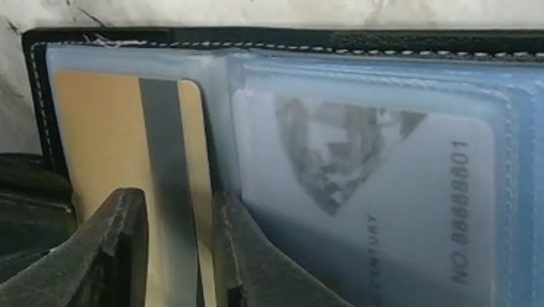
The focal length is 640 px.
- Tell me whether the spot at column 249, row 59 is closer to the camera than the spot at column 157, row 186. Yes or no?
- Yes
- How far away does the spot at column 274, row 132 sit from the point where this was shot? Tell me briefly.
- Around 12.7 centimeters.
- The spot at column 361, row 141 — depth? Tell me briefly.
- 11.7 centimeters, roughly.
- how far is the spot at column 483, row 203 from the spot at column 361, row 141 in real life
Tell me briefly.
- 2.3 centimeters or so.
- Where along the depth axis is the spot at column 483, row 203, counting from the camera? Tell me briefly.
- 10.8 centimeters, roughly.
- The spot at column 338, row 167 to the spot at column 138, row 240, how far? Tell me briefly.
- Straight line: 4.8 centimeters.
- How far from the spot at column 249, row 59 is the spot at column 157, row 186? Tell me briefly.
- Looks like 4.6 centimeters.
